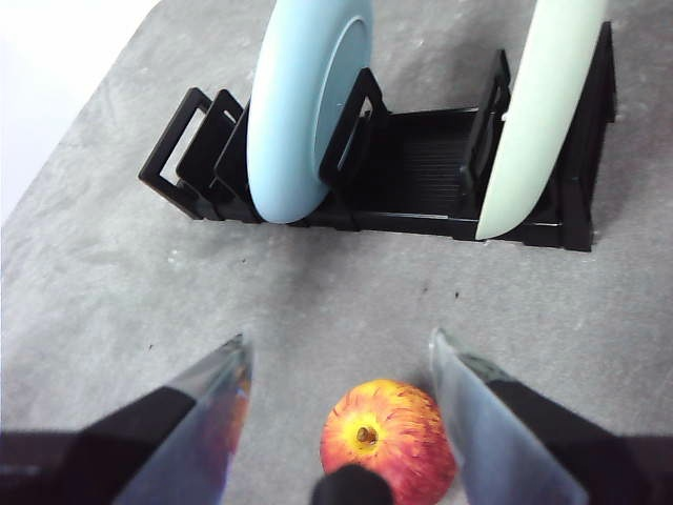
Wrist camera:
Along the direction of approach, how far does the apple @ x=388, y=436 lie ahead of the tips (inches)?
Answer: 3.1 inches
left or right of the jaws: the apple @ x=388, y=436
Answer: Right
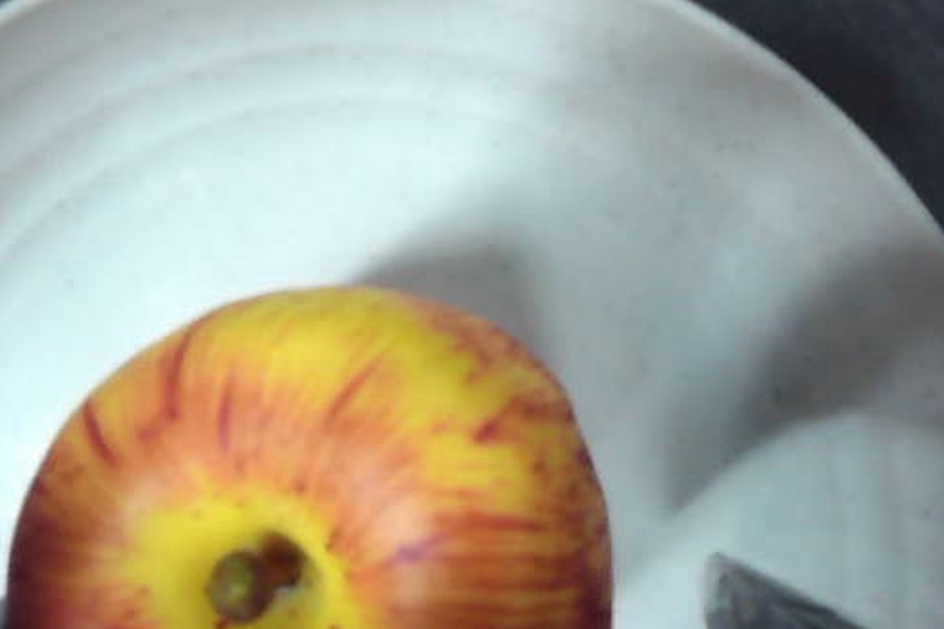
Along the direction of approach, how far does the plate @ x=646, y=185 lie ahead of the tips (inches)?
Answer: 1.0 inches
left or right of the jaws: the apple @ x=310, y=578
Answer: Left
